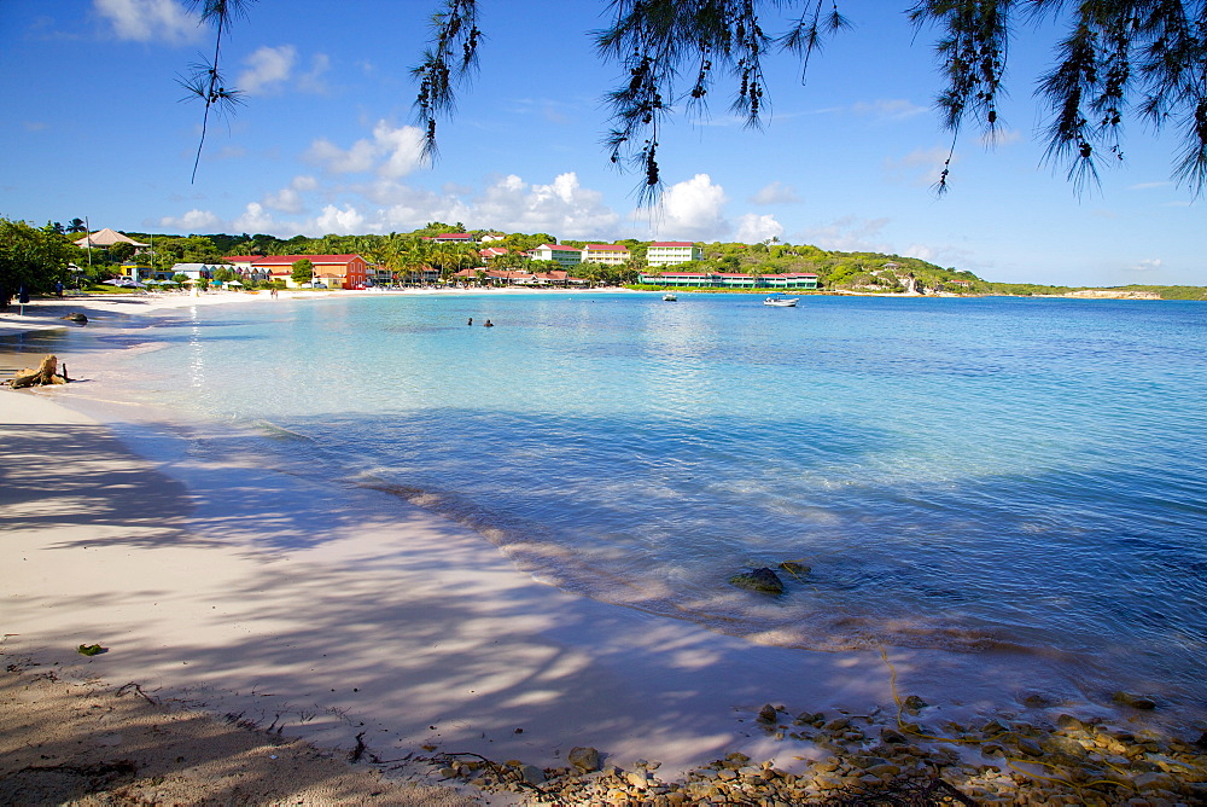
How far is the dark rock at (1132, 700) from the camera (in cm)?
484.8
